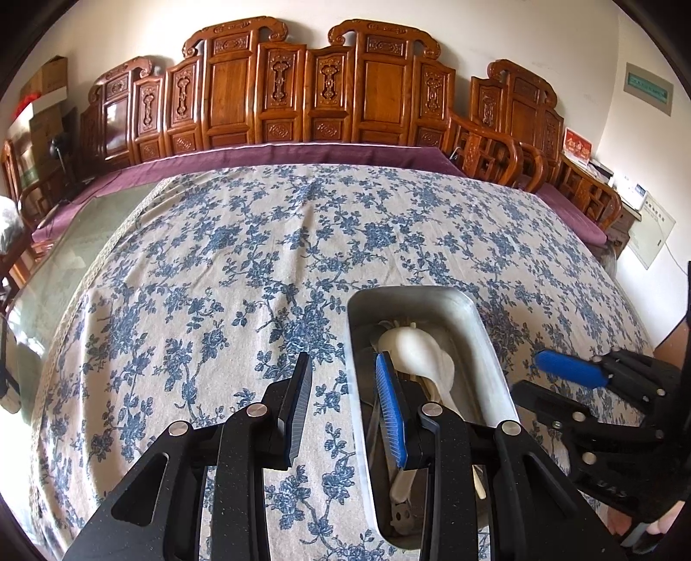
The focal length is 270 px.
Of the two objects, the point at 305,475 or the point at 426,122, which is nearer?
the point at 305,475

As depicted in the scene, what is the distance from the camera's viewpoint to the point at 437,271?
1.114 ft

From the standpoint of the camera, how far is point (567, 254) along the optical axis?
42.5cm

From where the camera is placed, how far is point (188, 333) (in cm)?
24.6

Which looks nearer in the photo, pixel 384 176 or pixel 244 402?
pixel 244 402

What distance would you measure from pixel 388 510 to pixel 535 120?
175.2 centimetres

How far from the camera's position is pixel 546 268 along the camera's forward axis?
1.240 feet

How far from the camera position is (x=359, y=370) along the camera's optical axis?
0.772ft

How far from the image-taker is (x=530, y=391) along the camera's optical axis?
12.5 centimetres

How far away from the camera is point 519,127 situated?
1.006 m

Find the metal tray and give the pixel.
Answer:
(480,328)

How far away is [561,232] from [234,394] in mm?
742

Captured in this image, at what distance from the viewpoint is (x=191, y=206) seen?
1.380 ft

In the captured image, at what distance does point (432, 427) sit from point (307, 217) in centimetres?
37.4

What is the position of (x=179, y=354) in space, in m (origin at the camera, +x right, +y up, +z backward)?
(-0.169, -0.062, -0.228)

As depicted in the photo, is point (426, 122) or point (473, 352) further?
point (426, 122)

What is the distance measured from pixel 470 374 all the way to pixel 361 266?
0.183 metres

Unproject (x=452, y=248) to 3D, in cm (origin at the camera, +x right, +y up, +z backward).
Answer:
(16.3, 6.9, -37.8)
